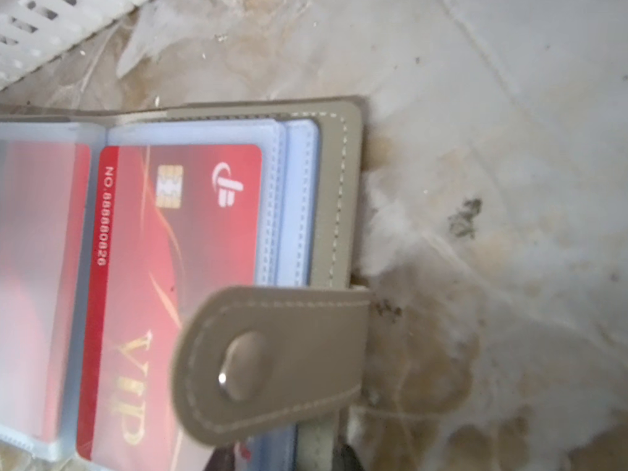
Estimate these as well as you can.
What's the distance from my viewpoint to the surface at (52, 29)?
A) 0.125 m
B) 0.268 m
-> A
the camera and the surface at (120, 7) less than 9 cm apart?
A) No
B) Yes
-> A
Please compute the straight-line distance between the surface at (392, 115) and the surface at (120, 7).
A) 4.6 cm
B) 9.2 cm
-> B
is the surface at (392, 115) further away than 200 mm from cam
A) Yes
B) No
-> B
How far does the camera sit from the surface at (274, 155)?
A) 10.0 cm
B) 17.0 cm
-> A
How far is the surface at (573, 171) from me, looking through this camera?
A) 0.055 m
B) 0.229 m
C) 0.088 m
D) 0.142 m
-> C
